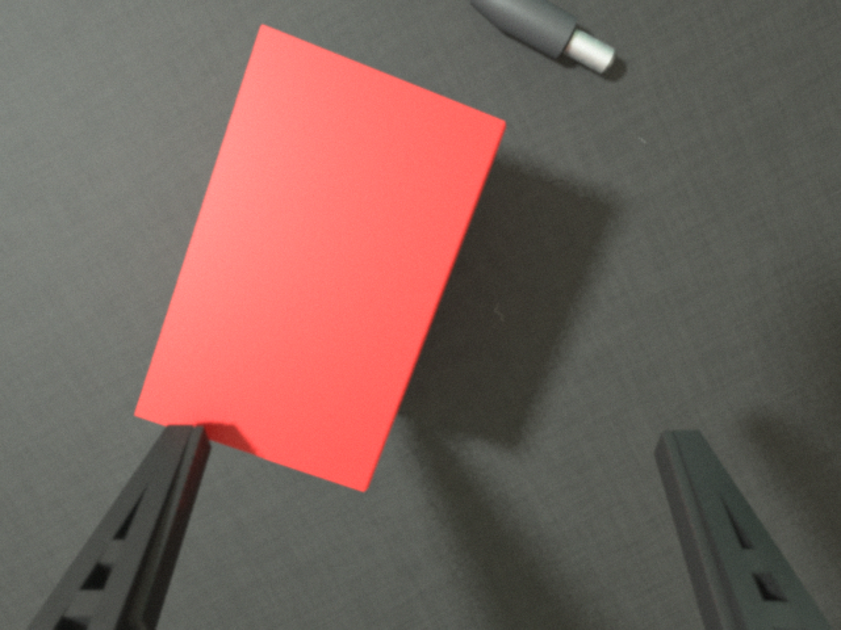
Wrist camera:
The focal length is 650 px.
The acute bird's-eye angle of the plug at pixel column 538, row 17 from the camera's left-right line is 26°.
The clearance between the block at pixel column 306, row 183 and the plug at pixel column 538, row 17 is 25 millimeters.
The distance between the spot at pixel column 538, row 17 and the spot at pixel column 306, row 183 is 68 millimeters.
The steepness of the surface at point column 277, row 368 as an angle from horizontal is 0°.
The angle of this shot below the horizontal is 81°.
